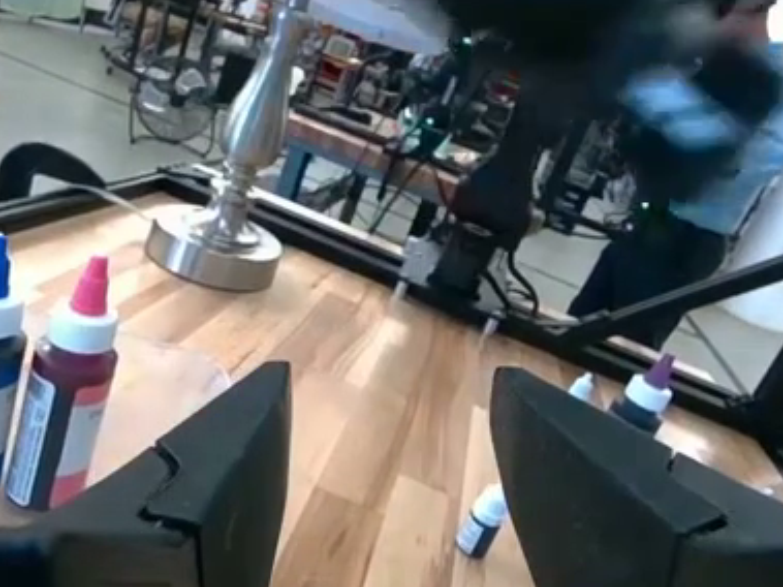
Quick one: the pink-topped bottle wider than 2 in?
Nope.
Should the pink-topped bottle be moved right or left so that it lands in the horizontal middle of the photo?
Right.
